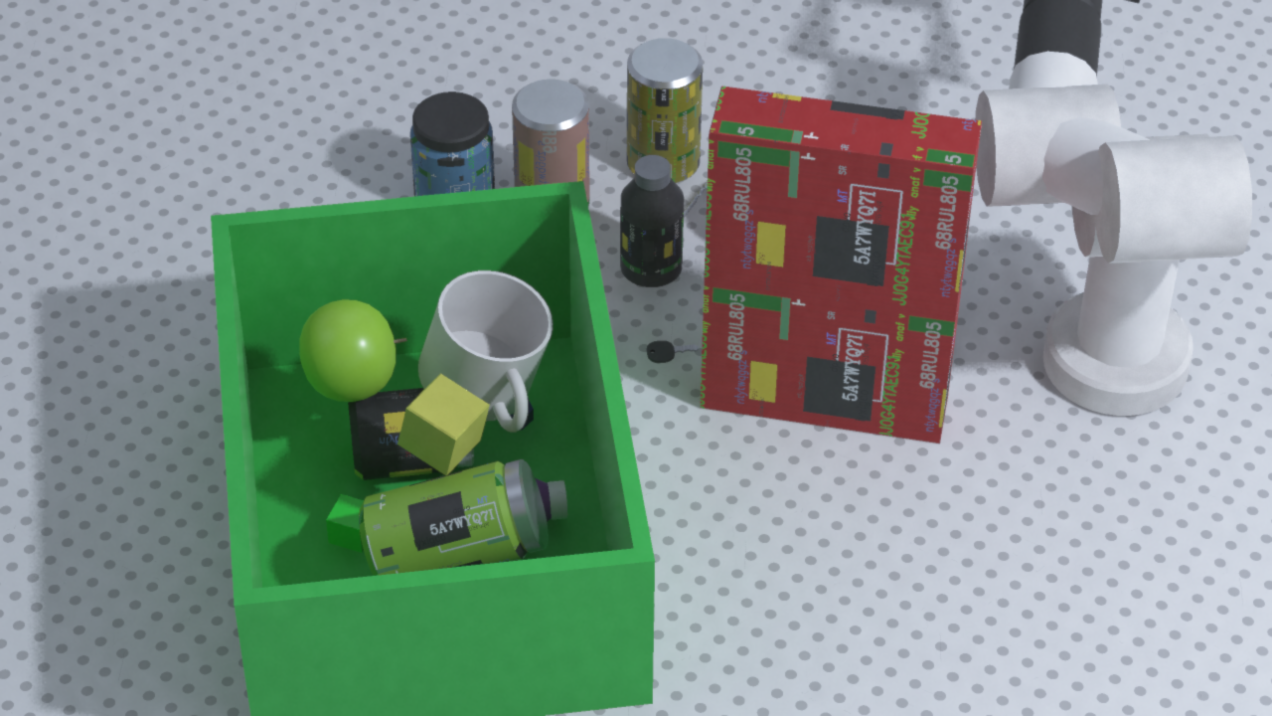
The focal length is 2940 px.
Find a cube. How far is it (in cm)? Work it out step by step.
Position in the image: (443, 424)
Opposite edges: (420, 459), (465, 389)
Apparent size = √((465 - 420)² + (459 - 389)²) = 83 px
Physical size ≈ 6.3 cm
Depth = focal length · physical size / apparent size = 2940 · 6.3 / 83 = 223.2 cm
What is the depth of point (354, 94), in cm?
269.7
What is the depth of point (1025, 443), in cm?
240.8
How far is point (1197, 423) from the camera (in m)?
2.42
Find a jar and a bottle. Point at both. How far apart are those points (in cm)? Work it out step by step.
Jar: pixel (451, 145), depth ≈ 251.5 cm
Bottle: pixel (651, 225), depth ≈ 247.4 cm
Difference across the image ≈ 18.5 cm
Depth difference = 251.5 - 247.4 = 4.1 cm
Straight-line distance = √(difference across the image² + depth difference²) = √(18.5² + 4.1²) = 18.9 cm
